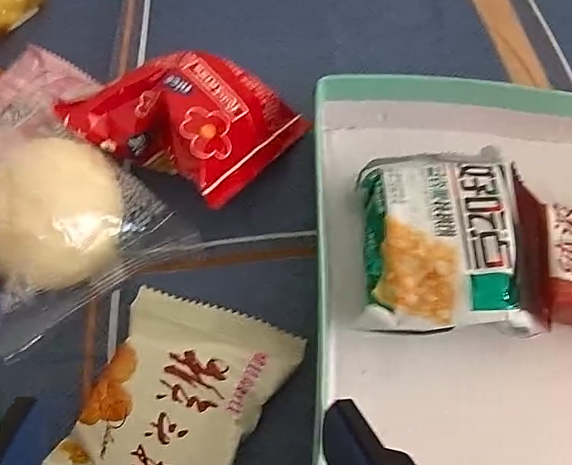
Prompt: Is the spot at (x=333, y=220) nearer the camera than the spot at (x=467, y=308), or is it the reverse? Format: JSON
Response: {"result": "spot at (x=467, y=308)"}

Prompt: I'm trying to tell which is farther from the camera, the spot at (x=198, y=360) or the spot at (x=248, y=136). Format: JSON
Response: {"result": "spot at (x=248, y=136)"}

Prompt: Can you measure the spot at (x=316, y=251) to the spot at (x=333, y=220)? (in mm) No need to be exact. Format: JSON
Response: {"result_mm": 14}

Prompt: What depth does the camera see the spot at (x=187, y=79) at? (in mm) No need to be exact. Format: JSON
Response: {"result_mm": 159}

